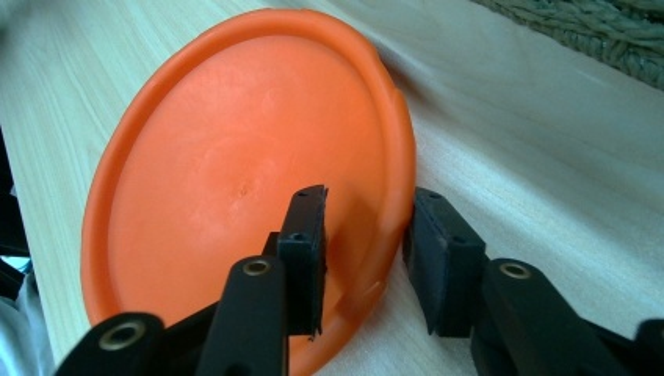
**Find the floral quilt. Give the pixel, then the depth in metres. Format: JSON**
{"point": null, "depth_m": null}

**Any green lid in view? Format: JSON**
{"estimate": false}

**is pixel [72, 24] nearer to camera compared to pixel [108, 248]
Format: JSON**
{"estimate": false}

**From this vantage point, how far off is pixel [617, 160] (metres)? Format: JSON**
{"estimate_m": 0.093}

